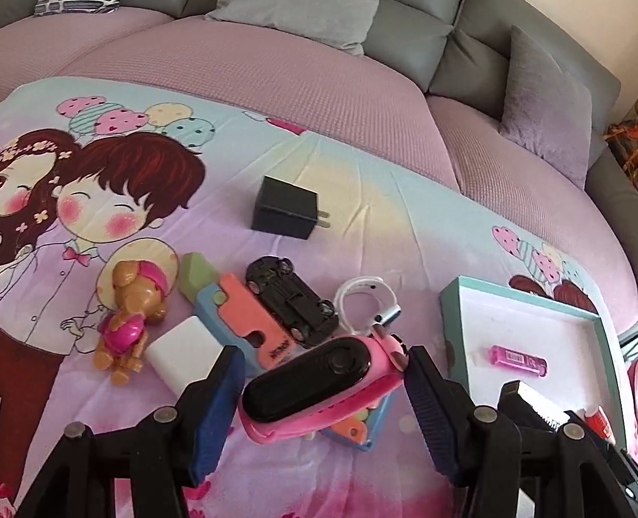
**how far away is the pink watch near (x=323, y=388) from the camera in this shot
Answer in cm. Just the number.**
9.1

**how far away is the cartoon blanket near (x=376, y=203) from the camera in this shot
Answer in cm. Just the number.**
33.8

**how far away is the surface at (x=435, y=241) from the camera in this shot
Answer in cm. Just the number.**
33.3

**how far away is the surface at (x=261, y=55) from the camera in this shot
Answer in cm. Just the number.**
51.3

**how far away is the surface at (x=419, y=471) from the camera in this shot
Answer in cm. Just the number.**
18.7

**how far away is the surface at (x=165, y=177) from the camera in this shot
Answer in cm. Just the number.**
26.5

